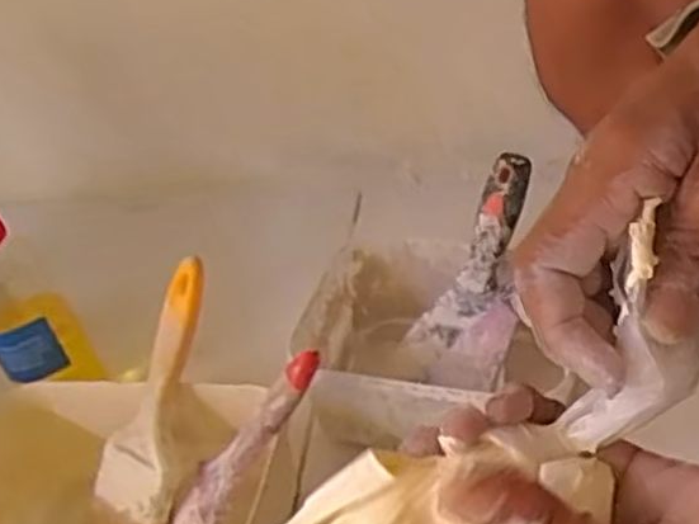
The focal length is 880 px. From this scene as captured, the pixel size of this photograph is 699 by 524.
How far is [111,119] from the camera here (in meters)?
0.910

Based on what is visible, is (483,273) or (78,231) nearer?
(483,273)

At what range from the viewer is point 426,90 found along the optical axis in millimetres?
855

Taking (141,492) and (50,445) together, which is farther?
(50,445)

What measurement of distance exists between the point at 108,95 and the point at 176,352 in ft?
1.195

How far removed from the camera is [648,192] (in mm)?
256

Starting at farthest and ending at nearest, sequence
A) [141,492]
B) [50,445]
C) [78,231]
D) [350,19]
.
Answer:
[78,231] > [350,19] > [50,445] > [141,492]

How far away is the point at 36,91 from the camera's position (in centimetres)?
86.8

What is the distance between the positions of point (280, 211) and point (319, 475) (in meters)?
0.306

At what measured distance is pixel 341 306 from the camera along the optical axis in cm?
68.5

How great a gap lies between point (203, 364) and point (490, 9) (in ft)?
1.321

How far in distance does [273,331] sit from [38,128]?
32.6 cm

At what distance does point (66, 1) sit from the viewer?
75.7 centimetres

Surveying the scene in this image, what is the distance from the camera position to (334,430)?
2.161 ft

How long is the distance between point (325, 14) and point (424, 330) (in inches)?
11.21

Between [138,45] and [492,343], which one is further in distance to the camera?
[138,45]

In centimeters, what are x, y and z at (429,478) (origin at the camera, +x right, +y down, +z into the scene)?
(2.6, 6.8, 28.6)

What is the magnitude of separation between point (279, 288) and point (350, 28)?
0.235 metres

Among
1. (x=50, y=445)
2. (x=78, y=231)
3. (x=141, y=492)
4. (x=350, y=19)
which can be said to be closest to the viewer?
(x=141, y=492)

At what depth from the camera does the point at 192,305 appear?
1.958 feet

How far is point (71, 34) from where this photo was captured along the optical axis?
2.615 ft

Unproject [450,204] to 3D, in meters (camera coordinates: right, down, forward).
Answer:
(0.100, -0.056, 0.858)

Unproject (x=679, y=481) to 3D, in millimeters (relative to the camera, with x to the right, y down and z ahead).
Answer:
(105, 71, 273)
